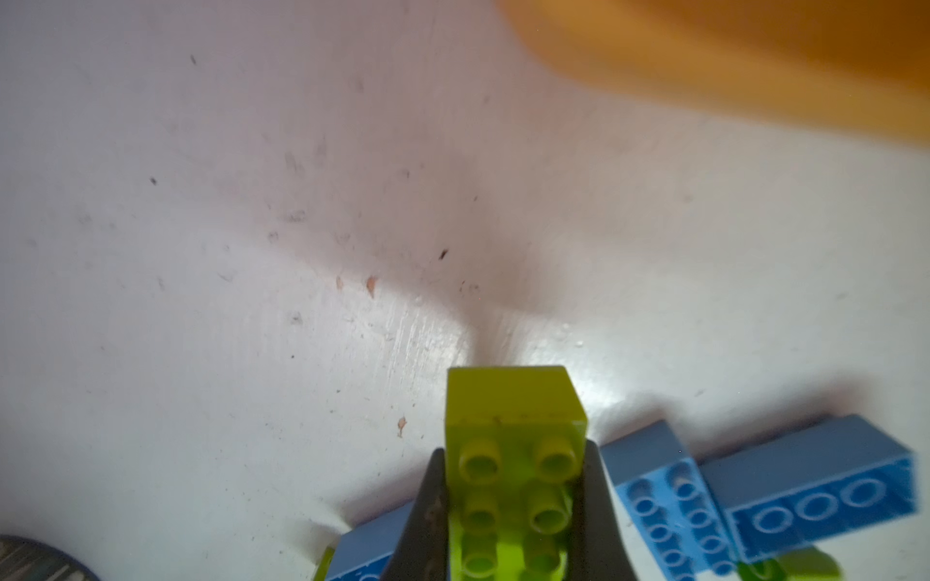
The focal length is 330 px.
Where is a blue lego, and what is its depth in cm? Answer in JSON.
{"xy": [821, 482], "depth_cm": 12.0}
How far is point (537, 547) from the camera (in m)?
0.078
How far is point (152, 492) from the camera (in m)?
0.166
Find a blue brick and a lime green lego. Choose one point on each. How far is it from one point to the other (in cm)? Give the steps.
Blue brick: pixel (366, 547), depth ≈ 14.8 cm
Lime green lego: pixel (515, 412), depth ≈ 7.4 cm
Gap across the image ≈ 10.2 cm
Depth gap = 14.8 - 7.4 = 7.4 cm
Straight-line distance = sqrt(gap across the image^2 + depth gap^2) = sqrt(10.2^2 + 7.4^2) = 12.6 cm
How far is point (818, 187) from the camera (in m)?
0.106
